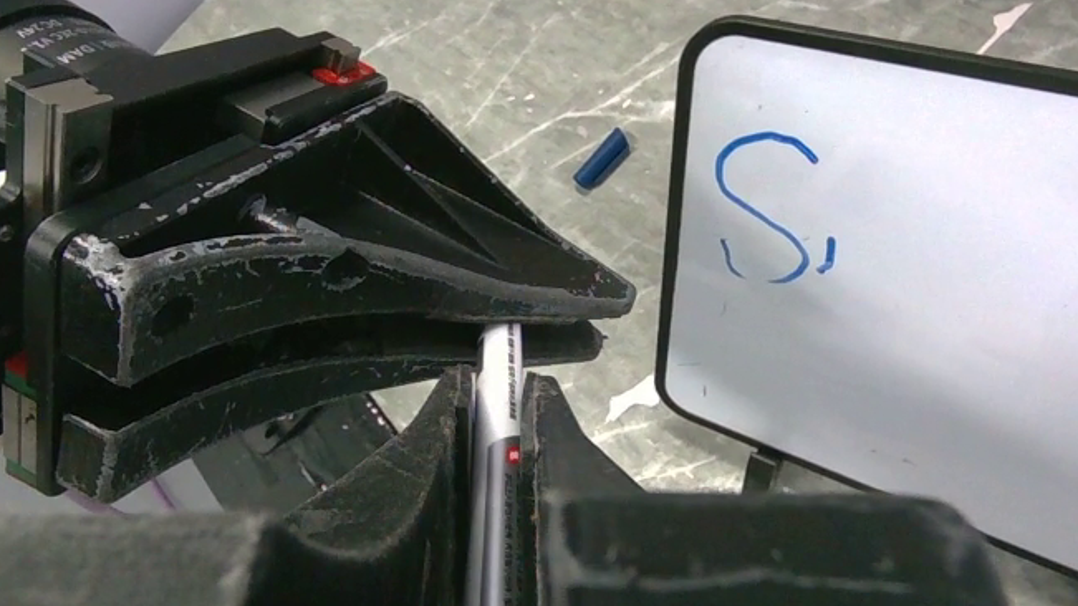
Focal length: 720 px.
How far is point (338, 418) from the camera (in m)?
0.467
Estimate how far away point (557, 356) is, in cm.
18.1
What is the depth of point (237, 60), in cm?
14.3
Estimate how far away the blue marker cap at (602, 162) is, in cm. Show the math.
Actual size ≈ 4.1 cm
Endpoints: (580, 188), (625, 136)
Size in the image = √((625 − 580)² + (188 − 136)²) = 69 px
Distance = focal length × actual size ÷ size in the image = 720 × 4.1 ÷ 69 = 42.8 cm
